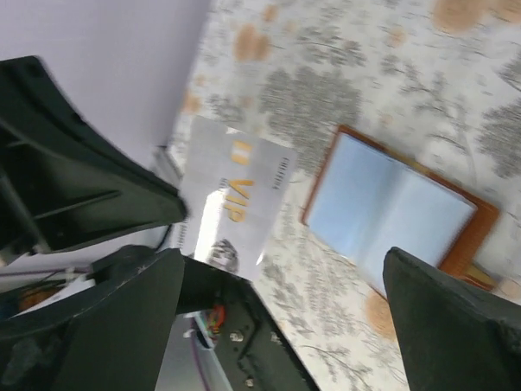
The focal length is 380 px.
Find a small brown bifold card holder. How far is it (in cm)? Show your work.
Position in the image: (393, 208)
Endpoints: (362, 273), (422, 165)
Size in the image = sqrt((422 - 362)**2 + (273 - 165)**2) = 124 px
Physical size ~ 10.0 cm
Distance = focal length * physical size / size in the image = 380 * 10.0 / 124 = 30.6 cm
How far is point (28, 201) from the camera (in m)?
0.194
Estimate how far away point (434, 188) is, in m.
0.270
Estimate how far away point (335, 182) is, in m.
0.332
